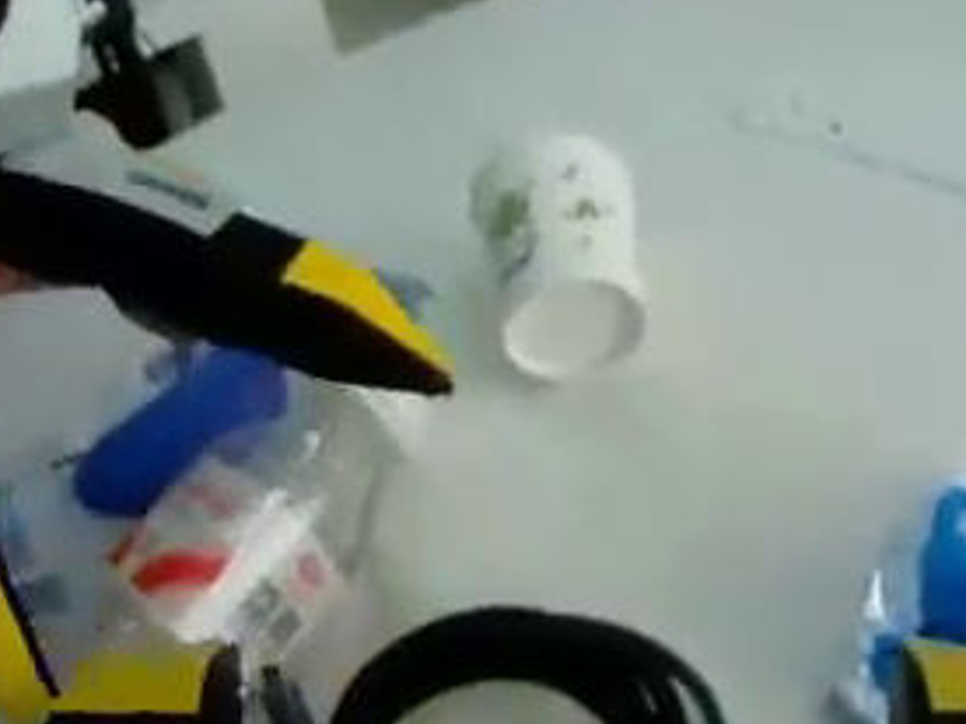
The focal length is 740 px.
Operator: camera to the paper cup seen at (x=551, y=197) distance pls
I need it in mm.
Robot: 279
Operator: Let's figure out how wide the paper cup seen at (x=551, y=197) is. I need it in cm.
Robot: 5
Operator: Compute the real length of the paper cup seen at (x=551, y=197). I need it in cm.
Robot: 10
